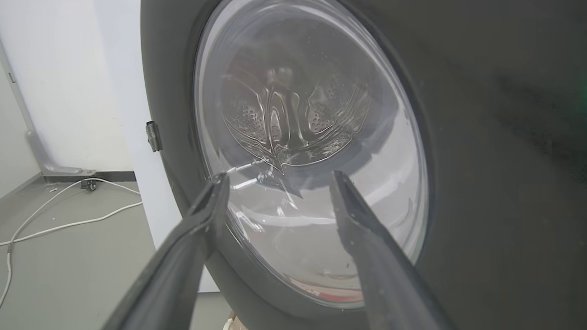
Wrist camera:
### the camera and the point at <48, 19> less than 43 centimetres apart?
No

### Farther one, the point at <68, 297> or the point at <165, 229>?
The point at <68, 297>

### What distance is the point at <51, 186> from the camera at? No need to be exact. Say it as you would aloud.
One hundred two centimetres

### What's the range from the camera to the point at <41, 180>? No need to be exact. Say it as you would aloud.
One hundred centimetres

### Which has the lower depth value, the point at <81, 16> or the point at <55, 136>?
The point at <81, 16>

